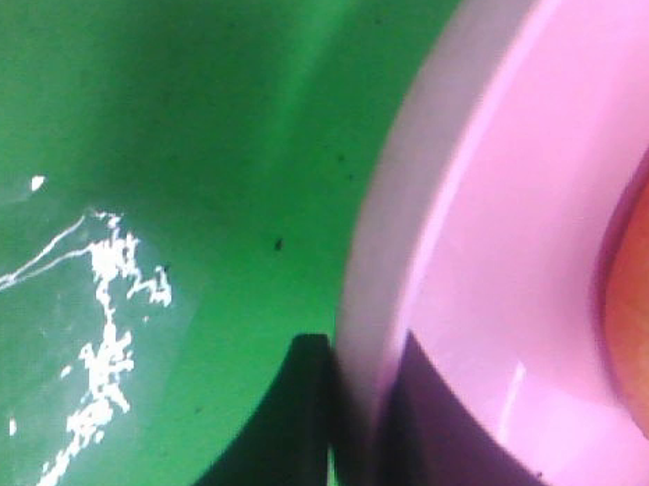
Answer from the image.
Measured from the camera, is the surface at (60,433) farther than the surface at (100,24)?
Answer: Yes.
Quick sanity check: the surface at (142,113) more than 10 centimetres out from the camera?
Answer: Yes.
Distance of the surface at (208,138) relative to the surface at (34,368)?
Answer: 7 centimetres.
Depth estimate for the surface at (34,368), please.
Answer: 18 centimetres.
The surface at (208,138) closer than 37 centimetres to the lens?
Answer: Yes.
